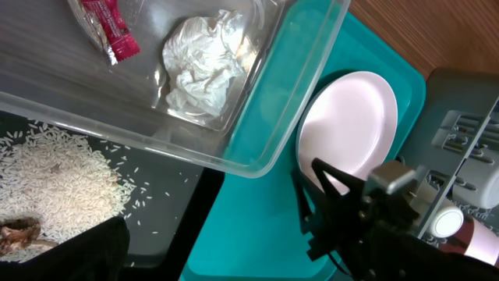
### How far does the dish at (347, 128) sit from the gripper fingertips in metres?
About 0.327 m.

